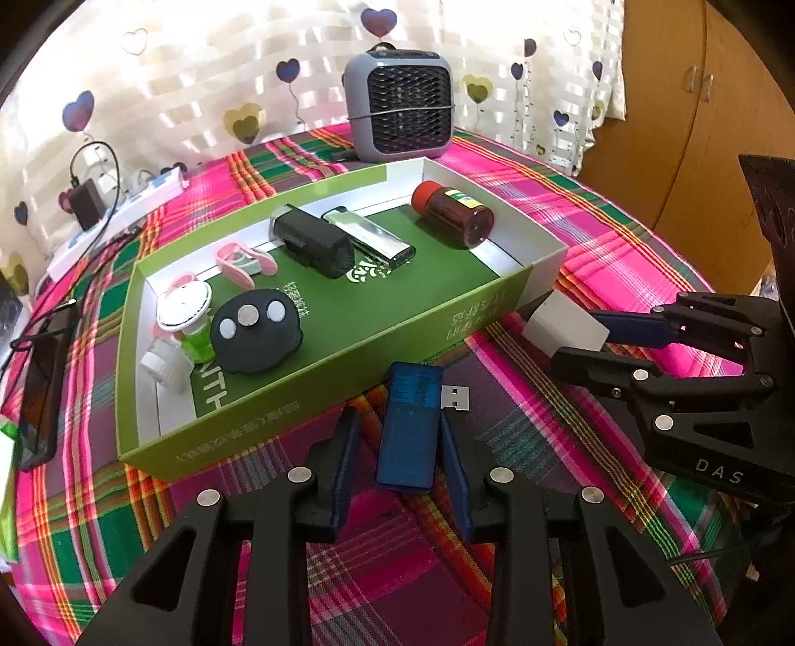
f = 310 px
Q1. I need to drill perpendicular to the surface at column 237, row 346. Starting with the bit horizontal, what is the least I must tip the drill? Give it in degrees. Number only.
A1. 57

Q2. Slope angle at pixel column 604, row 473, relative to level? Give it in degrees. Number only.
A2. 0

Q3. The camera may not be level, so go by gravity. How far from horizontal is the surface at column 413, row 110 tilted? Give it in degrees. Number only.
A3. 81

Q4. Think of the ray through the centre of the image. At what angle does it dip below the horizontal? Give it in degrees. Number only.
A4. 50

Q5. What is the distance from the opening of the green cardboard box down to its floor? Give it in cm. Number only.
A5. 3.4

